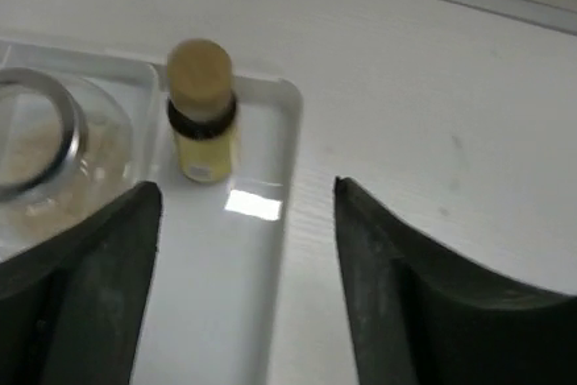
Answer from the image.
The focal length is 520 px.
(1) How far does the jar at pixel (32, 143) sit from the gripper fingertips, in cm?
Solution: 24.1 cm
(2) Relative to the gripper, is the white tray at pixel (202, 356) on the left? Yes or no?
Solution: yes
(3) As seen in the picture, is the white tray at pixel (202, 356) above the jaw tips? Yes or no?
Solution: no
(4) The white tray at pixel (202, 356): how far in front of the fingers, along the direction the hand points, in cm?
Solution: 1.6 cm
